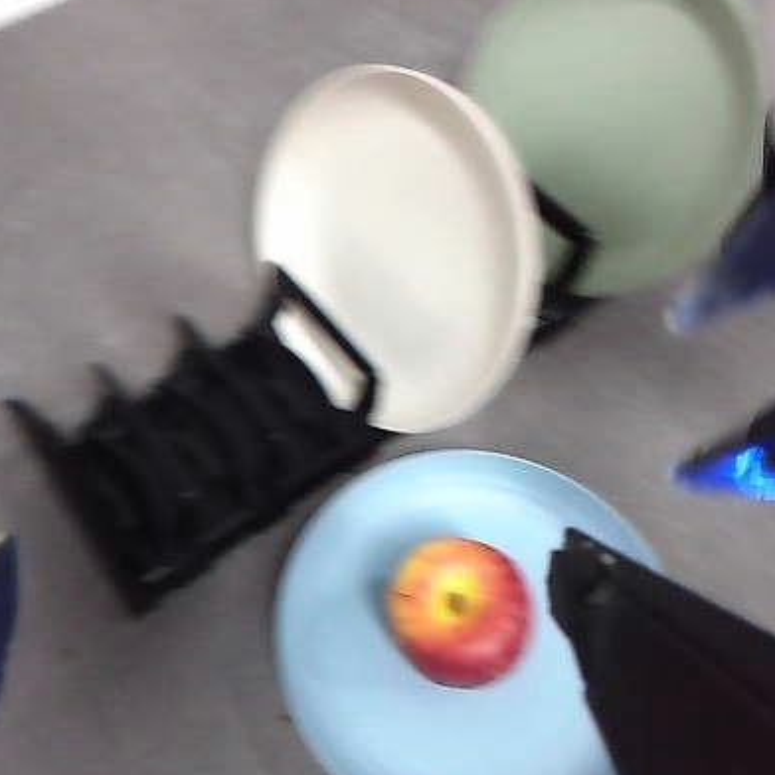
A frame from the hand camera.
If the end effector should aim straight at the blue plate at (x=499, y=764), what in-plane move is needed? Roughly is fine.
Right 10 cm; down 26 cm
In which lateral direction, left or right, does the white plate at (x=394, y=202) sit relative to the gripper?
Right
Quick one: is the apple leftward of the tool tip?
No
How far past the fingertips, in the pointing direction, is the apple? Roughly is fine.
26 cm
